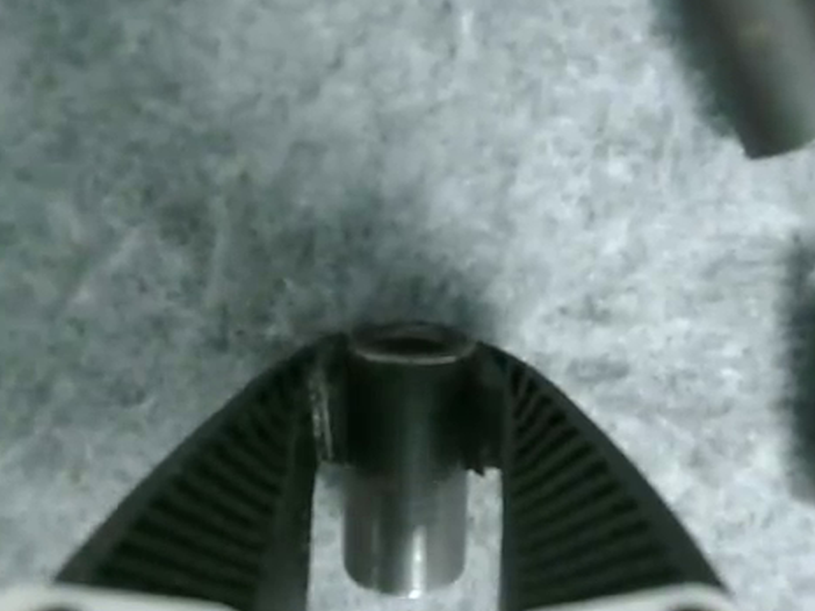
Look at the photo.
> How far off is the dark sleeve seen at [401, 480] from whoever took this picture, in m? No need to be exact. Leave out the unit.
0.11
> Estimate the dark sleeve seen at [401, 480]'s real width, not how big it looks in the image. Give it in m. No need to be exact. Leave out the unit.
0.02
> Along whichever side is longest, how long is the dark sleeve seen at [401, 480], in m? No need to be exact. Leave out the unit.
0.04
